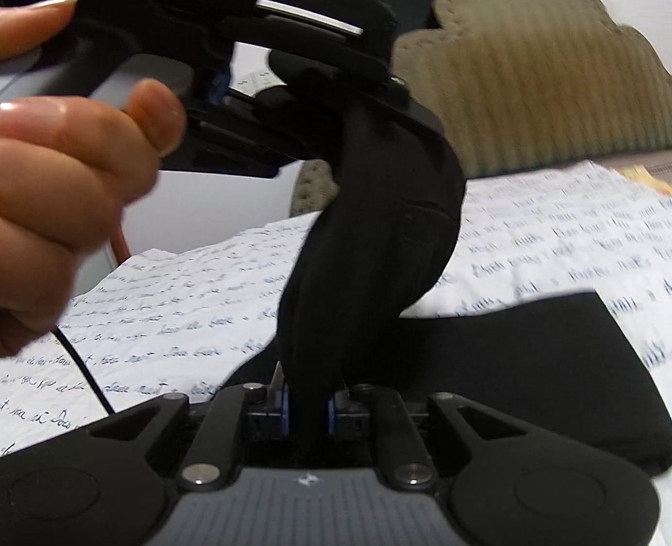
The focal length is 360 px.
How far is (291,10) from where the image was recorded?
98 mm

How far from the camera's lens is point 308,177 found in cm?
119.0

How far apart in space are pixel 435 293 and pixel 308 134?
0.260m

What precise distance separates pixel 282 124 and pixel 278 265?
50.6cm

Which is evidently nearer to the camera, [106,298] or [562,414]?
[562,414]

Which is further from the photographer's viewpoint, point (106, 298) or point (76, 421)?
point (106, 298)

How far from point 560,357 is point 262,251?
0.639m

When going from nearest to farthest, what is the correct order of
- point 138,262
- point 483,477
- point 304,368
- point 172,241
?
point 483,477 < point 304,368 < point 138,262 < point 172,241

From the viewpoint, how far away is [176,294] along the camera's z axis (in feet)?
2.161

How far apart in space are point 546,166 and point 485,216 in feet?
2.606

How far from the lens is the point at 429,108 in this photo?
1080 millimetres

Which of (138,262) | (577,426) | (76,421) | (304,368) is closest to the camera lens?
(304,368)

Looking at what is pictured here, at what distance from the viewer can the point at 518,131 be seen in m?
1.075

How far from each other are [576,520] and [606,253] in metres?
0.389

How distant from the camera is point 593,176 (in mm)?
633

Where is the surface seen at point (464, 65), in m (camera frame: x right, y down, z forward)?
(0.441, -0.697, 1.020)

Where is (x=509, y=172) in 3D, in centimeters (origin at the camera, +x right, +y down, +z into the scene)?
(60.6, -35.1, 112.7)

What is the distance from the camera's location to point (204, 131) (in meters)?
0.137

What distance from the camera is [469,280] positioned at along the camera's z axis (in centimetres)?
36.2

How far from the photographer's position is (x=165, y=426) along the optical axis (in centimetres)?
7.0

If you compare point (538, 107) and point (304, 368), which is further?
point (538, 107)

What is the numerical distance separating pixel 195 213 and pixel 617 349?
135.0cm

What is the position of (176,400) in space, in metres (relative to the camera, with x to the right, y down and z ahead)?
(-0.041, 0.033, 0.084)
